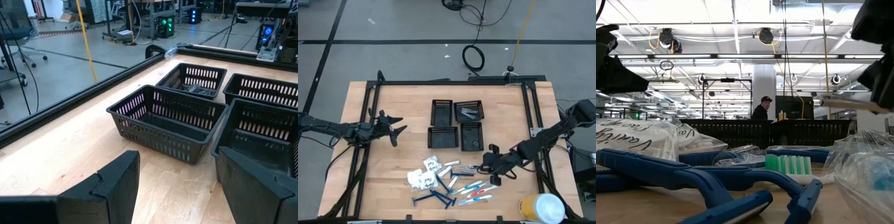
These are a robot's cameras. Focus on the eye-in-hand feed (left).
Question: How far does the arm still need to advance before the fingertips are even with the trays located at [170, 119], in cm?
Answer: 26.0

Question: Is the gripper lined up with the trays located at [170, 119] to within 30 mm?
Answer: no

